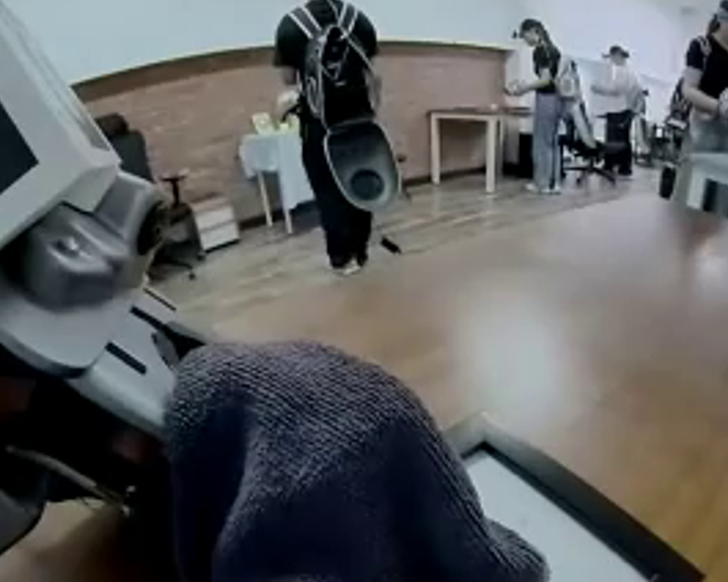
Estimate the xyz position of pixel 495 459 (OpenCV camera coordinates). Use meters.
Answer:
(0.057, 0.066, 0.161)

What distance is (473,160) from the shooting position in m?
4.83

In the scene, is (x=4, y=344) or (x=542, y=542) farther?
(x=542, y=542)

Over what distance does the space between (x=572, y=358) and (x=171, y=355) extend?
0.23m

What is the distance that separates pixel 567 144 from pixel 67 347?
502.2 cm

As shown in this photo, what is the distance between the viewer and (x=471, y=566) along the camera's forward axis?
3.42 inches

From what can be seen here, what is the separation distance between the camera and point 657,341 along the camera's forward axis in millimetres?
269

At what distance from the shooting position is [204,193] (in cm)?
325.4

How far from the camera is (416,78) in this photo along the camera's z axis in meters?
4.12

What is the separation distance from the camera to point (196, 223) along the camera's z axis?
3047 millimetres

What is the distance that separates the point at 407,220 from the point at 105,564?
3.42 meters

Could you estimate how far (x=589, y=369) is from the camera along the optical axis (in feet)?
0.79

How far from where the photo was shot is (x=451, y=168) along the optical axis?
471.0cm

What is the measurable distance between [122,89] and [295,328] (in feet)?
10.60

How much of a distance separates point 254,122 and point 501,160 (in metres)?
2.79

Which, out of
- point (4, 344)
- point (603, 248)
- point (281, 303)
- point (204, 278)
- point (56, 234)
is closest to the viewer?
point (4, 344)

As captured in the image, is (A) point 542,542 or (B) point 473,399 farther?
(B) point 473,399

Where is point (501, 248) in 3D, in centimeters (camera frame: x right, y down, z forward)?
(13.7, -4.5, 43.4)

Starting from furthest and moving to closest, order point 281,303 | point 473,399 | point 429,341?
point 281,303 → point 429,341 → point 473,399

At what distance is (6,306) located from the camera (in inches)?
2.40

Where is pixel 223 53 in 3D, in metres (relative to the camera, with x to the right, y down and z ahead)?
(-0.966, -1.862, 3.047)

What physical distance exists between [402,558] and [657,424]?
0.594 ft

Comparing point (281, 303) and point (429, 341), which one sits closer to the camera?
point (429, 341)
